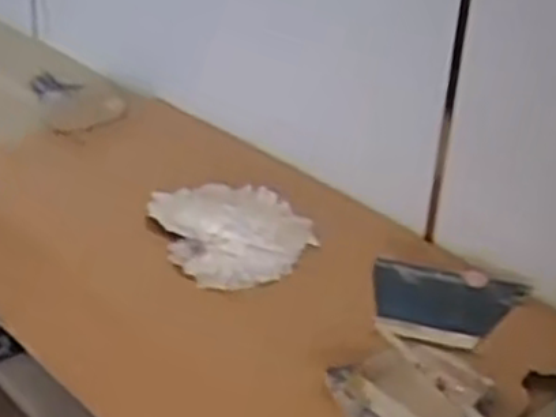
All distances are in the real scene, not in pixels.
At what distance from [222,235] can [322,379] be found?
176 millimetres

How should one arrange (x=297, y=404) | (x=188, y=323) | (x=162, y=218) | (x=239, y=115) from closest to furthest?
(x=297, y=404) < (x=188, y=323) < (x=162, y=218) < (x=239, y=115)

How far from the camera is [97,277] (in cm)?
88.6

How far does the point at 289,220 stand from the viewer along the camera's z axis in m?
0.93

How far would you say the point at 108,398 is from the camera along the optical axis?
0.79 m

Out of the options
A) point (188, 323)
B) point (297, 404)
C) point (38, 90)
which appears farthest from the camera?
point (38, 90)

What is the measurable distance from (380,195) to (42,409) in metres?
0.47

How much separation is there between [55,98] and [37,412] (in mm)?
378

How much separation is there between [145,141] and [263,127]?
0.13m

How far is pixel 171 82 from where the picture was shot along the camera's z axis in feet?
3.75

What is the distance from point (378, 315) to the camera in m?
0.82

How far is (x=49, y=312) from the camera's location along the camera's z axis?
33.09 inches

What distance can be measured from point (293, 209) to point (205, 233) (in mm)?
107

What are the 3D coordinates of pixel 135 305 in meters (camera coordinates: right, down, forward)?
(-0.127, 0.087, 0.858)

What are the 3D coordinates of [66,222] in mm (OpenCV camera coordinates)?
(-208, 14, 942)

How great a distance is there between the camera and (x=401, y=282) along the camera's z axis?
34.08 inches

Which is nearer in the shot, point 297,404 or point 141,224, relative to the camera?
point 297,404

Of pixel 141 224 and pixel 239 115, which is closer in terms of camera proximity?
pixel 141 224

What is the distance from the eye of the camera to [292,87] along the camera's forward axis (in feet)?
3.30

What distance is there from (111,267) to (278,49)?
276 mm

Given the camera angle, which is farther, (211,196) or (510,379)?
(211,196)

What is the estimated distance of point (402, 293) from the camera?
2.801 feet

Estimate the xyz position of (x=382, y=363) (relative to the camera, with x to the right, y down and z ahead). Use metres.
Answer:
(0.081, 0.120, 0.747)
